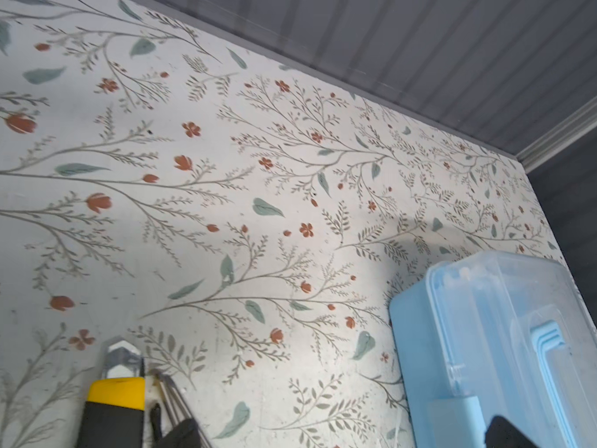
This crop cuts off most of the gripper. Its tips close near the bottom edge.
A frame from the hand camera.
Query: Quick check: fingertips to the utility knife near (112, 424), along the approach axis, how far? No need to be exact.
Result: Moving straight along its axis, the tool tip reaches the level of the utility knife near (112, 424) after 56 mm.
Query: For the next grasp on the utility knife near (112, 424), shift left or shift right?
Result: The utility knife near (112, 424) is positioned to the gripper's left.
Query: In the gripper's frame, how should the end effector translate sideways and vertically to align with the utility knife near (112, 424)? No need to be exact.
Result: To center the utility knife near (112, 424) on the tool axis, the gripper moves 133 mm left and 68 mm down.
